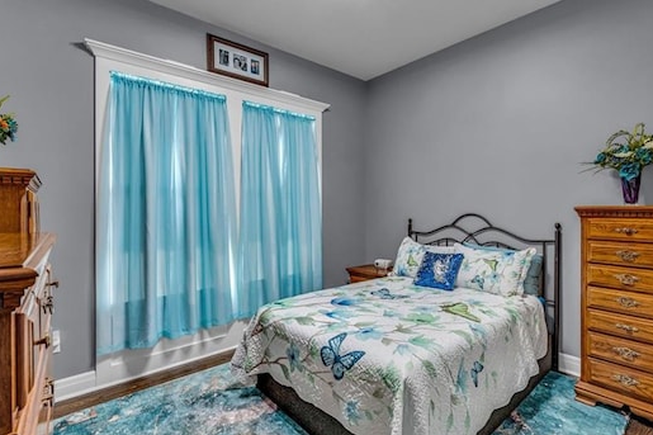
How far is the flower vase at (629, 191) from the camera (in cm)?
226.8
